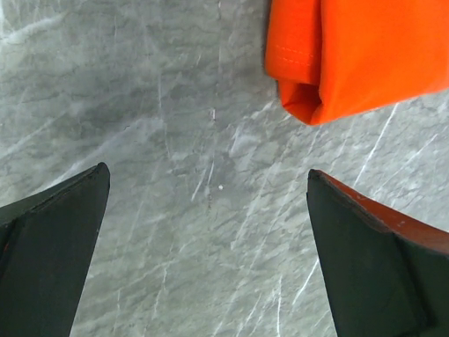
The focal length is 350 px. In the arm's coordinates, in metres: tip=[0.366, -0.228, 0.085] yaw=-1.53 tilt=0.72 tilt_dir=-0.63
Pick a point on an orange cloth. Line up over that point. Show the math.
Orange cloth: at (377, 22)
Where the gripper would land: (156, 129)
Gap right in the picture ≈ 0.128 m
Gap up in the picture ≈ 0.063 m
Picture right, in the arm's axes = (cos(yaw), sin(yaw)) = (cos(-1.53), sin(-1.53)) = (0.041, -0.999)
Picture up, in the arm's axes = (-sin(yaw), cos(yaw)) = (0.999, 0.041)
Move = gap right × picture right + gap up × picture up = 0.128 × (0.041, -0.999) + 0.063 × (0.999, 0.041) = (0.068, -0.125) m
Target = tip + move = (0.366, -0.228) + (0.068, -0.125) = (0.434, -0.353) m
Length of the move = √(0.068² + (-0.125)²) = 0.142 m
Lined up already (within 0.02 m)? 0.142 ≥ 0.02, so no
